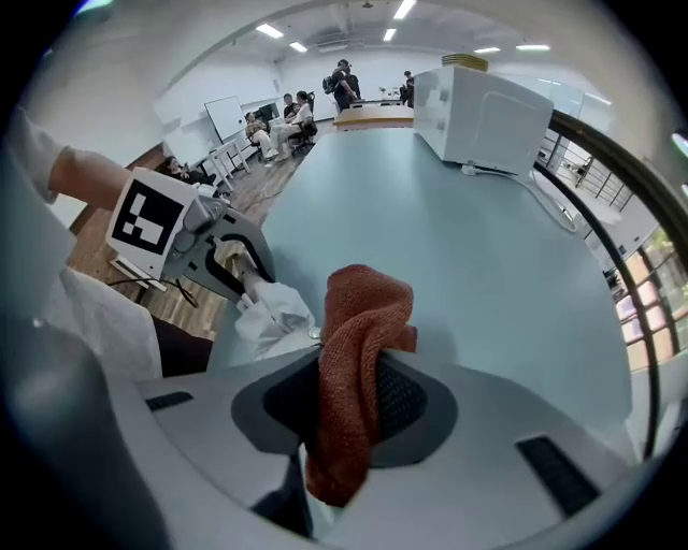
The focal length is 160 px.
> Estimate how far from the lens the surface at (304, 128) is. Report lengths in metres. No need to be exact.
2.57 m
> Depth to the surface at (318, 169), please. Report lengths in metres. No need to be exact.
0.42 m
> What's the distance from my viewpoint to the rust-red cloth at (360, 371)? Report lengths in metres. No need to be exact.
0.08 m
> What's the depth to the folded white umbrella at (273, 312)? Report lengths in metres. No need to be exact.
0.17 m
> Ranking the surface at (261, 143) and the surface at (406, 315) by distance from the camera, which comes out farther?
the surface at (261, 143)
> In this picture, how far from the camera is the surface at (211, 332)? Report lengths in metres. No need to be exact.
1.14 m
> What is the Euclidean distance between the surface at (406, 315) and the folded white umbrella at (273, 312)? Report lengths in metres. No need to be exact.
0.14 m
> How big is the depth gap between the surface at (283, 142) and the surface at (256, 288)? Report lengths in metres. No need to be exact.
2.67 m
